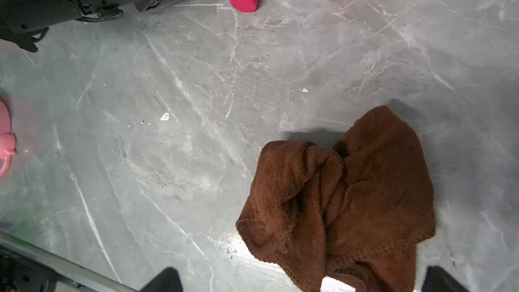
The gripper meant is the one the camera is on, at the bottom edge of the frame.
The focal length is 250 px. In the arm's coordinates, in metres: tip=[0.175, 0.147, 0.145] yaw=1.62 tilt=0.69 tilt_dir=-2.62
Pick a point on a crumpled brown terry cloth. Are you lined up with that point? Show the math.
Crumpled brown terry cloth: pixel (345, 206)
Where the gripper would land, going straight down: (345, 225)
Error right in the image ≈ 0.001 m
Error up in the image ≈ 0.015 m
Image right, in the arm's axes = (cos(yaw), sin(yaw)) = (cos(1.62), sin(1.62)) = (-0.049, 0.999)
Image up, in the arm's axes = (-sin(yaw), cos(yaw)) = (-0.999, -0.049)
Move = error right × image right + error up × image up = 0.001 × (-0.049, 0.999) + 0.015 × (-0.999, -0.049) = (-0.015, 0.000) m
Target = tip + move = (0.175, 0.147) + (-0.015, 0.000) = (0.160, 0.147) m
Distance to move = √((-0.015)² + 0.000²) = 0.015 m
Lined up (within 0.02 m)? 0.015 < 0.02, so yes
